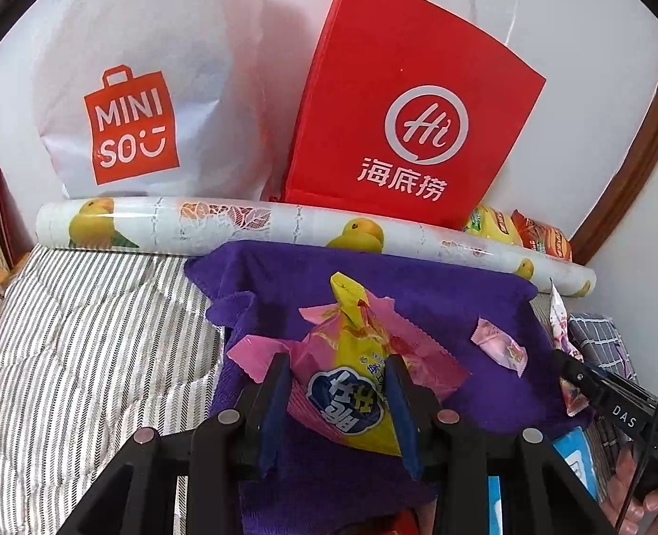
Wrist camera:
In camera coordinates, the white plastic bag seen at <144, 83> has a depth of 6 inches.
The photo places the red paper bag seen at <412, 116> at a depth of 9 inches.
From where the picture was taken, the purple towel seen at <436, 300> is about 11 inches away.
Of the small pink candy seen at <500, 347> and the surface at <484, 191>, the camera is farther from the surface at <484, 191>.
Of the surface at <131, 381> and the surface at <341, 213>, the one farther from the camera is the surface at <341, 213>.
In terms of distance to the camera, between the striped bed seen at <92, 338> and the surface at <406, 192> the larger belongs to the surface at <406, 192>.
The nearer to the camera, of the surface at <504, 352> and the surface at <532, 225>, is the surface at <504, 352>.
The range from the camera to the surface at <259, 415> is 3 inches.
